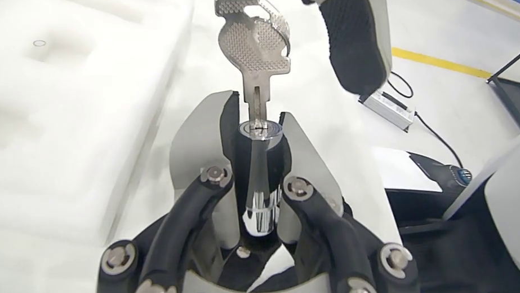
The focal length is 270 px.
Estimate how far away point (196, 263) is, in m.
0.075
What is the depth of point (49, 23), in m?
0.268
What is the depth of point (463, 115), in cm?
157.0
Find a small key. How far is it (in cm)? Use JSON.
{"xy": [253, 42], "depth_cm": 11.1}
